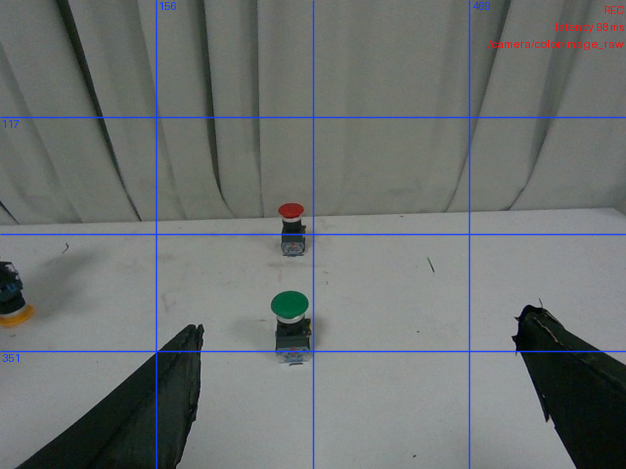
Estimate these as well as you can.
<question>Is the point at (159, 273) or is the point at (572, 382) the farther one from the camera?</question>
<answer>The point at (159, 273).</answer>
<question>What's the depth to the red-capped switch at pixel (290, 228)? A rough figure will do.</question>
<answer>0.58 m.</answer>
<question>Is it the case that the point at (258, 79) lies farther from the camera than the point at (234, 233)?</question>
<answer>No.</answer>
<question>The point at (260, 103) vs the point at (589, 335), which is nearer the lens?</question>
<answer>The point at (589, 335).</answer>
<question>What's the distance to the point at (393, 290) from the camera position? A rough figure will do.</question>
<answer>0.53 m.</answer>
